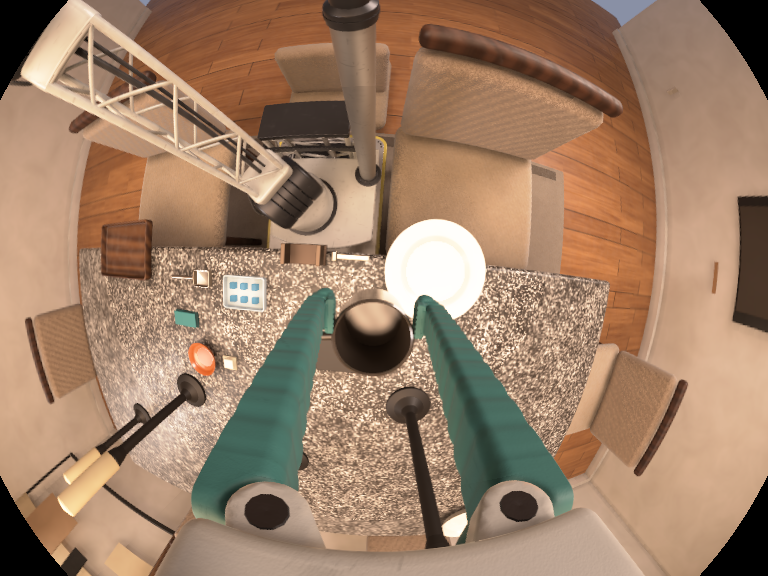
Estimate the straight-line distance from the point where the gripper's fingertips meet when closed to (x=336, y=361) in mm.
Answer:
382

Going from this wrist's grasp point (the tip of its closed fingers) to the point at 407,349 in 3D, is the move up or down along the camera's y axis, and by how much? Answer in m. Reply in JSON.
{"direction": "down", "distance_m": 0.041}

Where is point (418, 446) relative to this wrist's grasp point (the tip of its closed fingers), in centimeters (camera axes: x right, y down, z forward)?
(8.8, 32.7, 19.7)

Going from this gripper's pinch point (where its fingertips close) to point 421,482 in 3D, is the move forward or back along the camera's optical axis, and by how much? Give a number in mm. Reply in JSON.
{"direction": "forward", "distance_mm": 91}

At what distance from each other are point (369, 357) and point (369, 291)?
86mm

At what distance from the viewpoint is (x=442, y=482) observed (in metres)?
0.758

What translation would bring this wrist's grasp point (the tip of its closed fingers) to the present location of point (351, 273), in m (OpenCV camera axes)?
(-0.070, -0.065, 0.333)

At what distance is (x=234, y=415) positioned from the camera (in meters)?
0.068

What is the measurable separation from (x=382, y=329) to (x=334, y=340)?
10.2 centimetres

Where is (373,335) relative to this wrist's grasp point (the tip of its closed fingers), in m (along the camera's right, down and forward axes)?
(-0.004, 0.039, 0.063)

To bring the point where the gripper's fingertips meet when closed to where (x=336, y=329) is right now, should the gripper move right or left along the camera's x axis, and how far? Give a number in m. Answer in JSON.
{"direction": "left", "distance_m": 0.042}

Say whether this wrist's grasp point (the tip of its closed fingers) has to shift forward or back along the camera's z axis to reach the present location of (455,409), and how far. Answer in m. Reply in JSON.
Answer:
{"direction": "back", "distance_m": 0.197}

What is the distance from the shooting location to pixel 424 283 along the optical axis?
25.13 inches

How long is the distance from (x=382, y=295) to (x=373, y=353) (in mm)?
89

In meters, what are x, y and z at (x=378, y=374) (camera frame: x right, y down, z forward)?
(-0.006, 0.099, 0.284)

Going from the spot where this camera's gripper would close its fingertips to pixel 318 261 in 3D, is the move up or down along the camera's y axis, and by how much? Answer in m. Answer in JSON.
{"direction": "up", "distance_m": 0.089}

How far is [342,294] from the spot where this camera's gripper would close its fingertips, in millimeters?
353

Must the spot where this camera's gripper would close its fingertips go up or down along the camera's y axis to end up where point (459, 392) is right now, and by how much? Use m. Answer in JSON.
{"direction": "down", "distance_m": 0.018}

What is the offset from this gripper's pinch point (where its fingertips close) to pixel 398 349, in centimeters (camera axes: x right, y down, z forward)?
(2.9, 4.9, 1.6)

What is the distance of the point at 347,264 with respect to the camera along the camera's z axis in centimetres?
63.1
